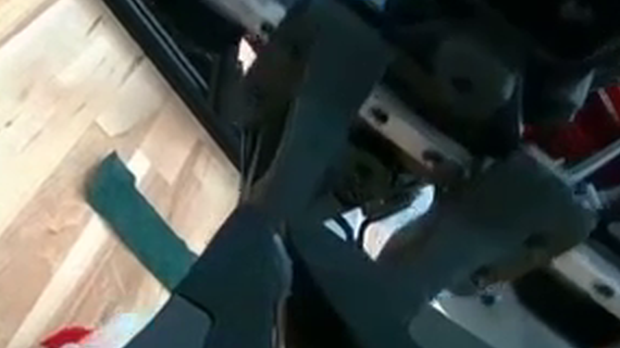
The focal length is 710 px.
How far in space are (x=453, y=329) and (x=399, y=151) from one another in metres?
0.151

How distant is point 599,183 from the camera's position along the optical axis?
405.0 cm

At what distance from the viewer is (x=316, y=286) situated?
8.0 centimetres

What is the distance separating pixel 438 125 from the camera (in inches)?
8.23

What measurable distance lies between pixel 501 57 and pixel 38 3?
0.434 metres

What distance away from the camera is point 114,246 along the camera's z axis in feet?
1.625

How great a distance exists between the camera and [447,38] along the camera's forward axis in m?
0.193

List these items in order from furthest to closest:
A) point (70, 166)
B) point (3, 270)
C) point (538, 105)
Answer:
point (70, 166) > point (3, 270) > point (538, 105)

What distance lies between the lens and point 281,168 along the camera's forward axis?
0.172 m

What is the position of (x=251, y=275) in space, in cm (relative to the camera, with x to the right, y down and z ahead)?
(-0.7, 1.1, 8.0)

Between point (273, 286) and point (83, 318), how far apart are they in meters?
0.404

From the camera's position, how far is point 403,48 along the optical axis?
200 millimetres

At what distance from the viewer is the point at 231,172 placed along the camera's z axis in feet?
2.193

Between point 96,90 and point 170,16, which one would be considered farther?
point 96,90

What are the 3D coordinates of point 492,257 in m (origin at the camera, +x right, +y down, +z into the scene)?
(0.045, 0.021, 0.186)

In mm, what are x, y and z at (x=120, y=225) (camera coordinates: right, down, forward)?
(-140, 38, 506)

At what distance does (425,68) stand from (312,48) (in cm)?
3.6

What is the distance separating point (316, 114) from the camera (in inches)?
7.08

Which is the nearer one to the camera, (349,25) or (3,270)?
(349,25)

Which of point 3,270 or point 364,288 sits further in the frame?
point 3,270

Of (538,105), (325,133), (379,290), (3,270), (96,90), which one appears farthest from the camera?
(96,90)

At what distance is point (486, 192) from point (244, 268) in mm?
117

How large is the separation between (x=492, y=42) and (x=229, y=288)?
0.465 feet
